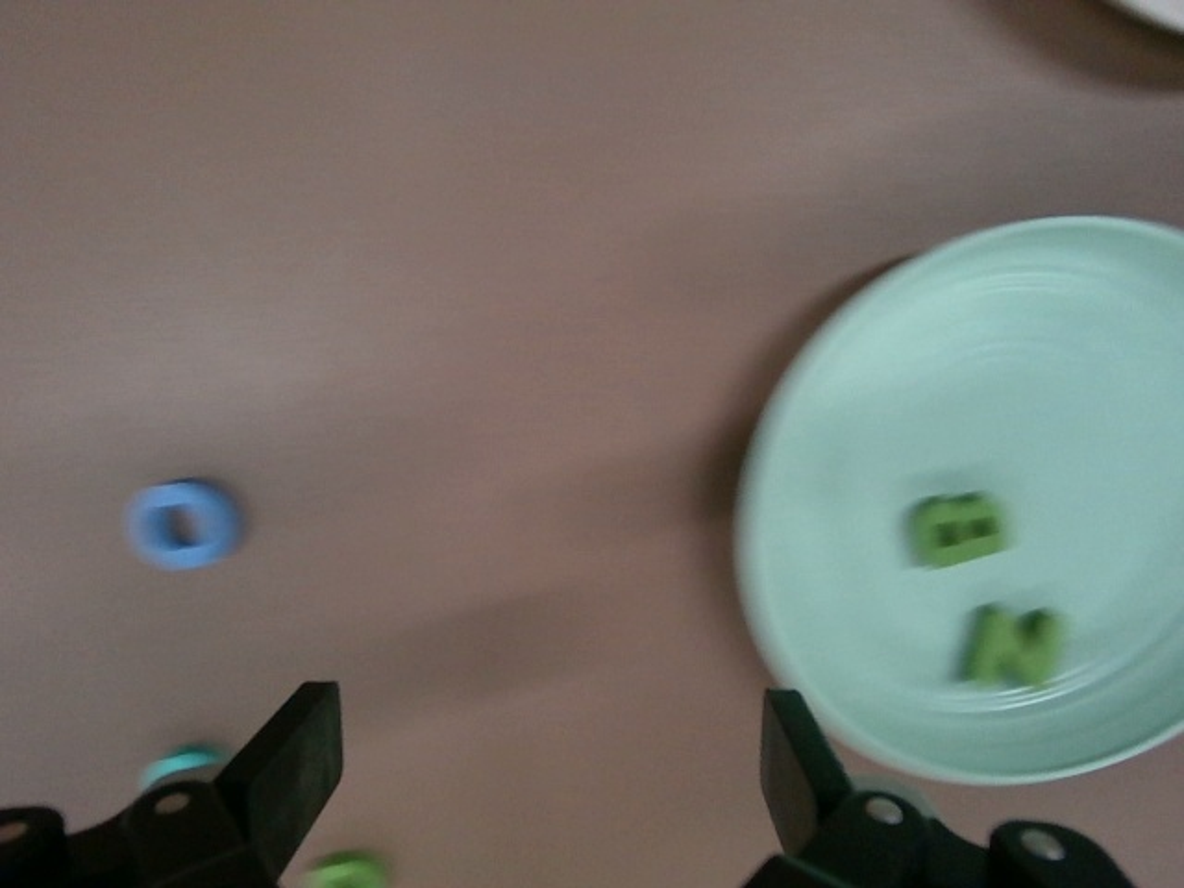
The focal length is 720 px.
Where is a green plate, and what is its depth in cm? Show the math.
Pixel: (1005, 370)
Endpoints: (960, 241), (960, 779)
Span in the image = 779 - 241 = 538 px
True span ≈ 18.7 cm
Depth = focal length × true span / span in the image = 720 × 18.7 / 538 = 25.0 cm
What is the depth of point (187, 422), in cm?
24.7
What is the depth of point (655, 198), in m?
0.234
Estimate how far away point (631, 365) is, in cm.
24.5
